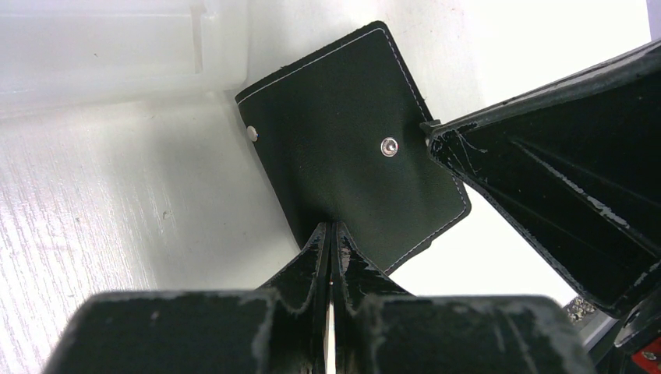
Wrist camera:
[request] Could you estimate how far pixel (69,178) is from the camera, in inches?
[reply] around 4.4 in
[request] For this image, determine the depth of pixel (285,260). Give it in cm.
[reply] around 15.2 cm
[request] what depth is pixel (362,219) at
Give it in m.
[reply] around 0.153 m
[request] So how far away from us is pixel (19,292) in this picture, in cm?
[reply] around 10.6 cm
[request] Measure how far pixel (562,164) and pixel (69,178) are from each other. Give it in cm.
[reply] around 15.5 cm
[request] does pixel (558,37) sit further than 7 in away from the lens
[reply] yes
